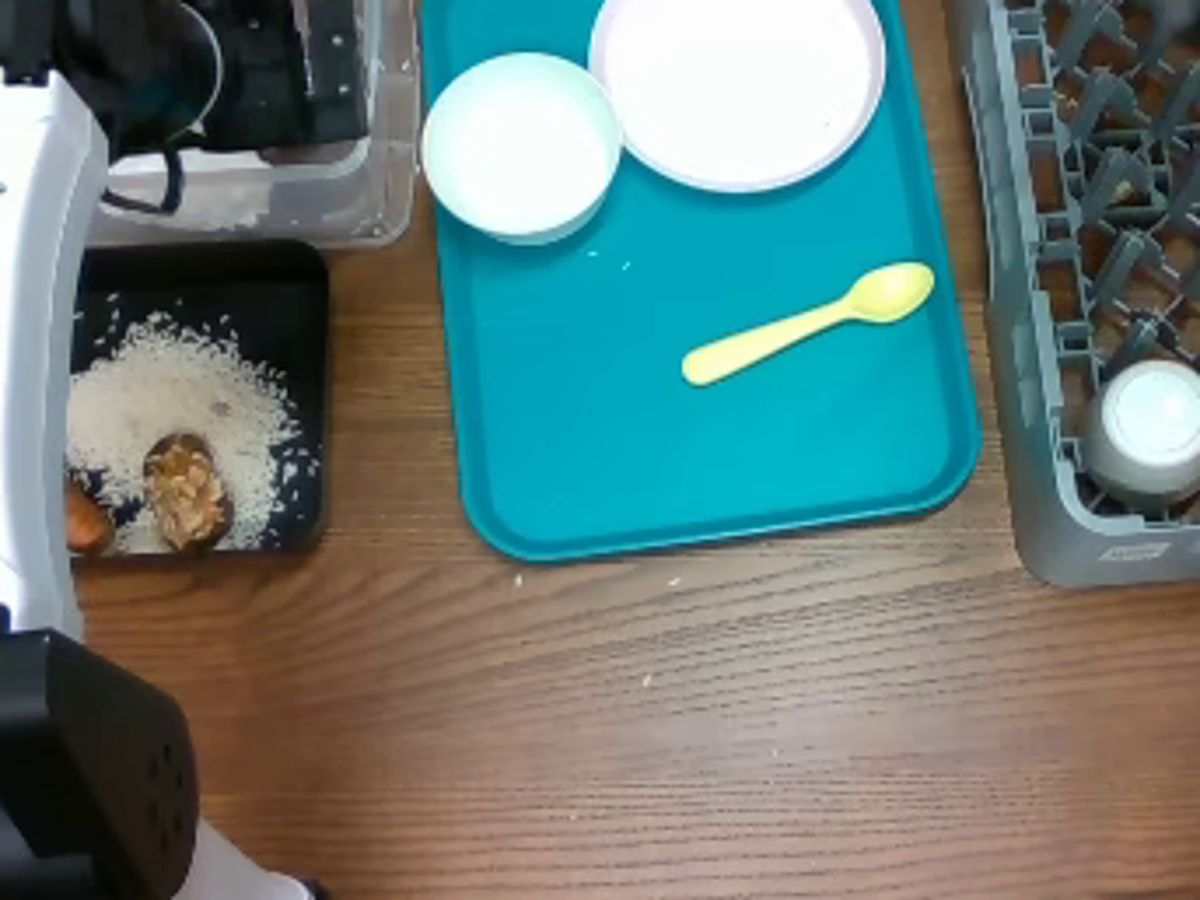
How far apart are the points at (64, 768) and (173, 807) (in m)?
0.07
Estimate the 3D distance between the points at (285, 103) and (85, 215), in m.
0.17
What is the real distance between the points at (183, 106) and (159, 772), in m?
0.28
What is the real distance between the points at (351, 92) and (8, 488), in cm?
29.6
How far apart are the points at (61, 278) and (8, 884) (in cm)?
17.9
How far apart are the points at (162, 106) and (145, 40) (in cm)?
6.9
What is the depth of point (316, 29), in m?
0.70
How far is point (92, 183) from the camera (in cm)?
51.6
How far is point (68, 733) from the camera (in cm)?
41.5
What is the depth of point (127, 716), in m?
0.46
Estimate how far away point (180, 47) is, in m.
0.62
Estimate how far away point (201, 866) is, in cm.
57.4
